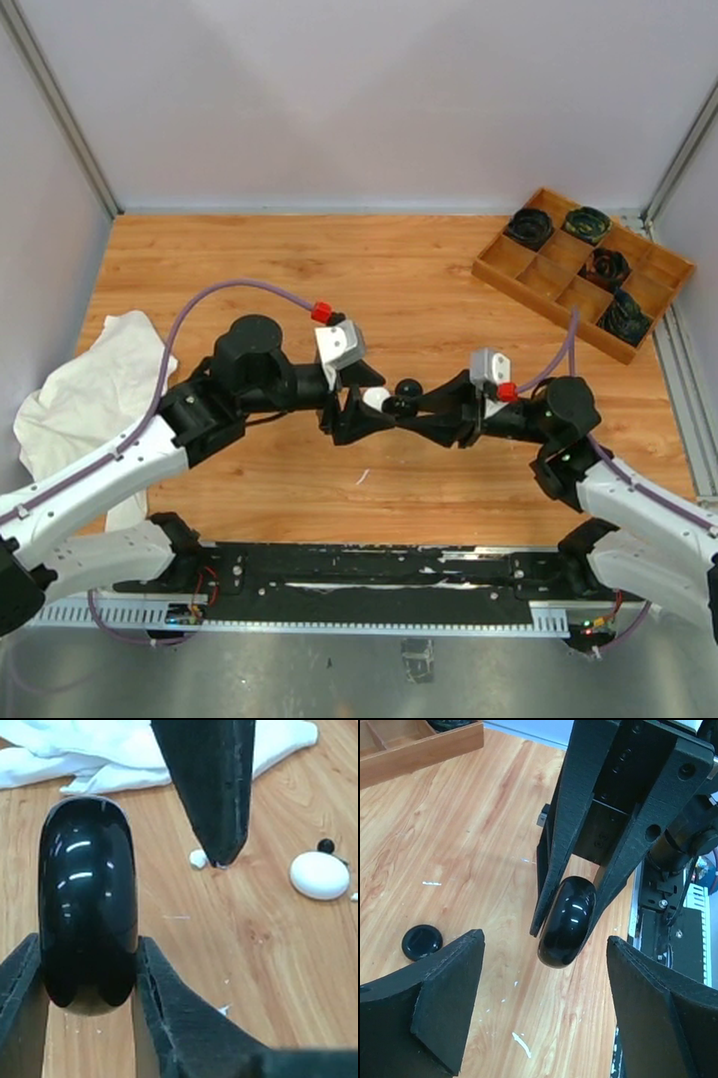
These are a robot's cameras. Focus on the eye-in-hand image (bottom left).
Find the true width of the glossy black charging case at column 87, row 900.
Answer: approx. 2.0 centimetres
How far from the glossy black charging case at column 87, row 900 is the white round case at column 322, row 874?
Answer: approx. 40.8 centimetres
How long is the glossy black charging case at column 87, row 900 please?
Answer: approx. 4.5 centimetres
